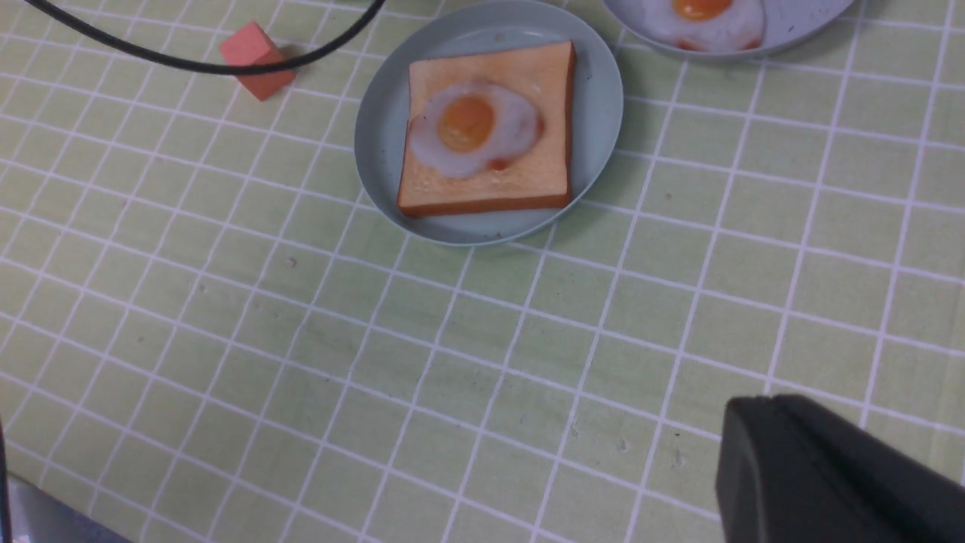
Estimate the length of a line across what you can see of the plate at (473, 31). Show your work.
Real span ≈ 18.4 cm
Edge pixels: (355, 136), (622, 110)
Span in pixels = √((622 − 355)² + (136 − 110)²) = 268 px
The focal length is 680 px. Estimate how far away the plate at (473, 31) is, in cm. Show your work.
Depth = focal length × real span / span in pixels = 680 × 18.4 / 268 = 46.7 cm
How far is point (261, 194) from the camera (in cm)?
50.8
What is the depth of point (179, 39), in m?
0.590
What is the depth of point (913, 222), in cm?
37.9
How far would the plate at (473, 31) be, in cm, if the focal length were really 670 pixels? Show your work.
Depth = focal length × real span / span in pixels = 670 × 18.4 / 268 = 46.0 cm
